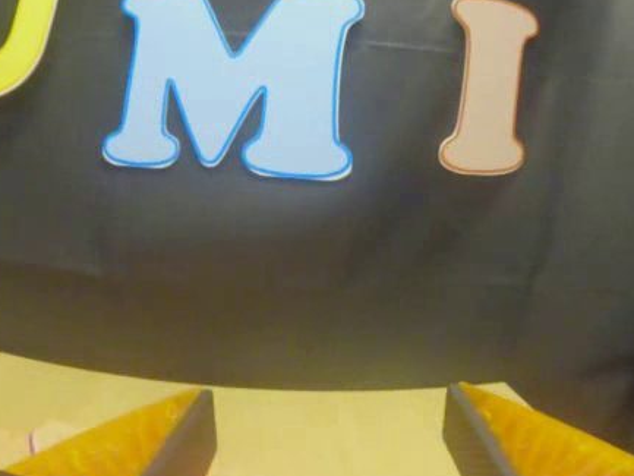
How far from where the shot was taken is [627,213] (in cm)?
61.6

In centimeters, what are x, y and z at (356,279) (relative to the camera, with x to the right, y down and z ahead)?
(5.6, 6.7, 66.3)

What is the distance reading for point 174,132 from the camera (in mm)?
595

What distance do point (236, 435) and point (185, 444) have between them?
458 millimetres

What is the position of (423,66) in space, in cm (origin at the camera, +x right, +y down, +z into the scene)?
(15.0, -27.0, 60.5)

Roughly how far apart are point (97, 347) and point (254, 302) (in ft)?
0.838

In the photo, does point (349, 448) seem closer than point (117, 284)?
Yes

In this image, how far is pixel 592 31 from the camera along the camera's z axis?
597 millimetres

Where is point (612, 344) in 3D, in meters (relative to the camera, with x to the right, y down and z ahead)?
(0.477, 0.211, 0.640)

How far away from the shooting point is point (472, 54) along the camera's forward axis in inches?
23.65

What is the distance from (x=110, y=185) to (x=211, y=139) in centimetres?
15.8

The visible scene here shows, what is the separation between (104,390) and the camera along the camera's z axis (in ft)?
1.857

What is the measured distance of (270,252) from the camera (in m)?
0.635

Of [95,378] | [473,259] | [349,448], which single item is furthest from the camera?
[473,259]

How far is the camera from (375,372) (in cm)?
69.3

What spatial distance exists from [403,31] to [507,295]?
478mm

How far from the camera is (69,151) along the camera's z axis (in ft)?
1.905

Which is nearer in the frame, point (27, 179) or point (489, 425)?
point (489, 425)

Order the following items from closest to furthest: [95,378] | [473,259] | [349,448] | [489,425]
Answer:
[489,425]
[349,448]
[95,378]
[473,259]

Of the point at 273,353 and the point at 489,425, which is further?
the point at 273,353

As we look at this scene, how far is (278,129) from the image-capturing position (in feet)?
1.977

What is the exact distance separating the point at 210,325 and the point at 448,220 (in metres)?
0.382

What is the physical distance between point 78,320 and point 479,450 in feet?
2.121
